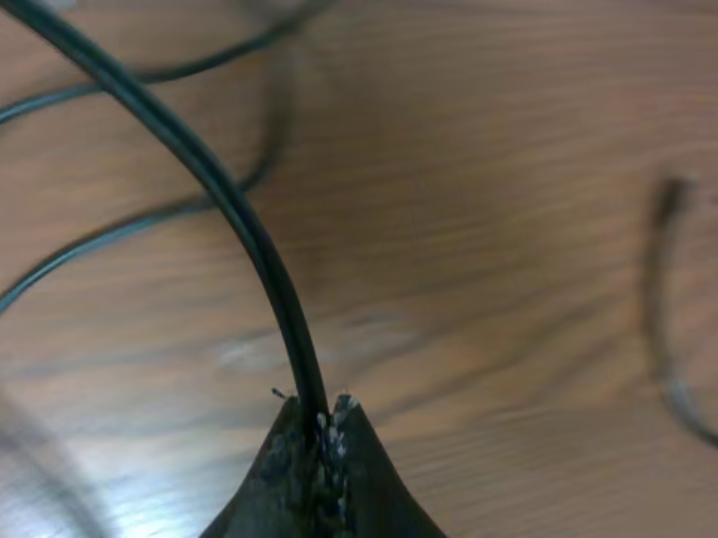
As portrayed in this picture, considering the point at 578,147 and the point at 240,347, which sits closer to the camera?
the point at 240,347

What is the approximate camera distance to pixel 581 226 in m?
0.25

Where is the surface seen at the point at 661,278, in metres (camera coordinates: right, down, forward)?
(0.153, 0.005, 0.261)

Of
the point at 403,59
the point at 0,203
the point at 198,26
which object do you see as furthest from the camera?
the point at 403,59

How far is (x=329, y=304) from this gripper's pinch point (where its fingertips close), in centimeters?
11.8

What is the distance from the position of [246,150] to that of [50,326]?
0.350 ft

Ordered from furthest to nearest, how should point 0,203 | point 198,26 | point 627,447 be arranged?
point 627,447, point 198,26, point 0,203

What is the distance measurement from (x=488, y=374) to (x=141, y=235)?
0.17m

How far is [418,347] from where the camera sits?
221 millimetres

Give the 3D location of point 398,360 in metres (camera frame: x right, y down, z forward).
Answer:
(0.017, 0.041, 0.219)

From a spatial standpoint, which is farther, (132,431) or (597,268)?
(597,268)

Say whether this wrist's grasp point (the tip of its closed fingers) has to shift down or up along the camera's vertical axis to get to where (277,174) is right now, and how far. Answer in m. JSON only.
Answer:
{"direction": "up", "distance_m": 0.076}

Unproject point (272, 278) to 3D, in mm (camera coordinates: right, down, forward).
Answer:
(-21, 2, 118)

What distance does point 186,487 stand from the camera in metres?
0.19

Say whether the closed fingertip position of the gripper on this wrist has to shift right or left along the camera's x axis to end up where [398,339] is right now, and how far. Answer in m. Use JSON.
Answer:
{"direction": "right", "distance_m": 0.027}

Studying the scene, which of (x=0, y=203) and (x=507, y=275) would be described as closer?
(x=0, y=203)

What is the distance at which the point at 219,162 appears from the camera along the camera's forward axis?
200 mm

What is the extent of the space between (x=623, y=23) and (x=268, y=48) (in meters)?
0.19

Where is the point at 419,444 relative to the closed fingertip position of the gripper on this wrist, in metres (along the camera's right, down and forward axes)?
(0.036, 0.044, 0.125)

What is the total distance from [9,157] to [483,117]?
0.683 feet

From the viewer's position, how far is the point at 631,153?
10.26 inches

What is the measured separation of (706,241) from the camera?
27.0 cm

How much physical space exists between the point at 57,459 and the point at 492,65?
0.849 feet

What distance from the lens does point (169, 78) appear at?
197mm

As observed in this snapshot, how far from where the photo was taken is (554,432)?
238 millimetres

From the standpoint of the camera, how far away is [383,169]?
0.728 feet

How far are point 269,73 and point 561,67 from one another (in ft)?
0.48
